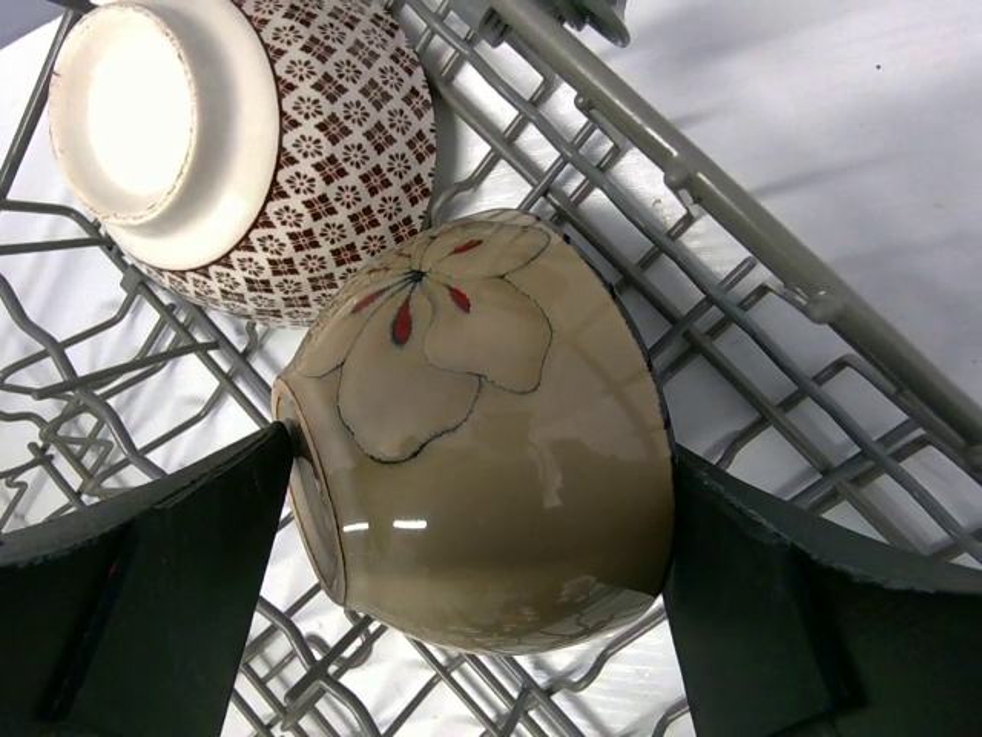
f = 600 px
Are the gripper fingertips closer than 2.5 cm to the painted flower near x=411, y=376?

nope

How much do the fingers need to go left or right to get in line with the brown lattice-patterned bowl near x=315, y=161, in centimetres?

left by 4 cm

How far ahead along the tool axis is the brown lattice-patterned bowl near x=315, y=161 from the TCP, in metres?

0.06 m

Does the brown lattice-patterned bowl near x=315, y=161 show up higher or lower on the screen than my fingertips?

higher

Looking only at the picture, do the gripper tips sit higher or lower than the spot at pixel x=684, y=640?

higher

